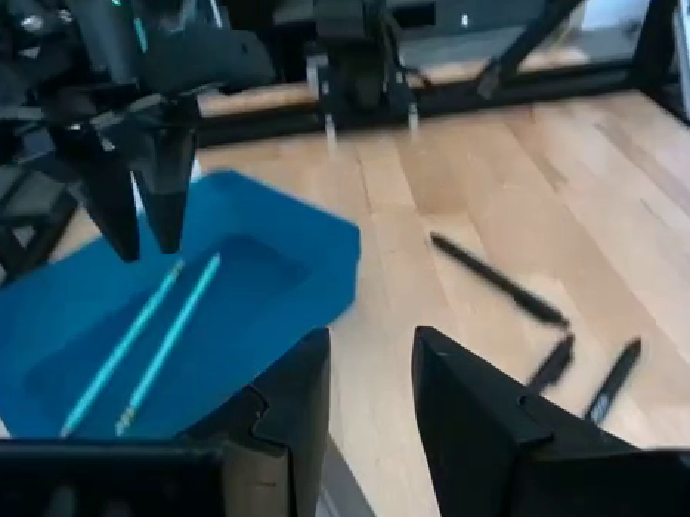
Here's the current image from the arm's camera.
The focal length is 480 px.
(1) Let me know the depth of point <381, 166>. Give it in cm.
Solution: 56.0 cm
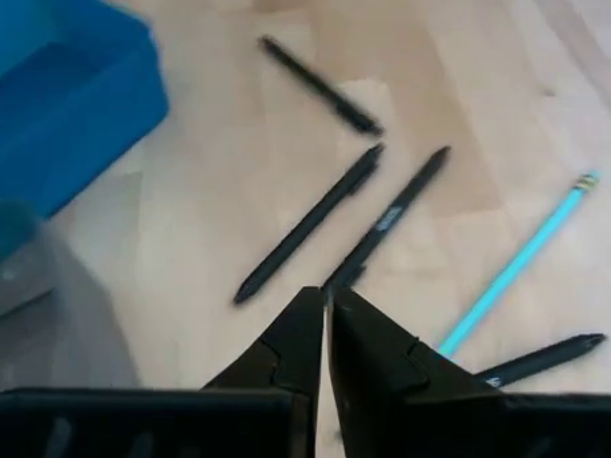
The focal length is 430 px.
(2) Let me know the depth of point <201, 225>. Give it in cm.
Solution: 28.1 cm
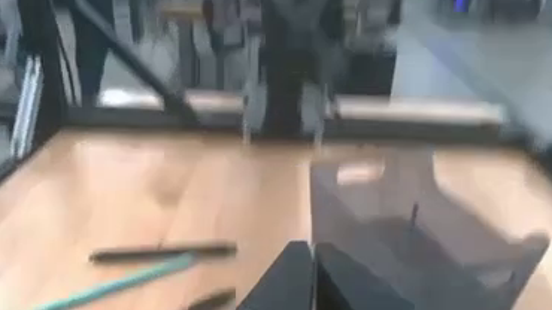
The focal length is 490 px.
(3) Let me know the depth of point <346, 234>. Give it in cm.
Solution: 43.0 cm
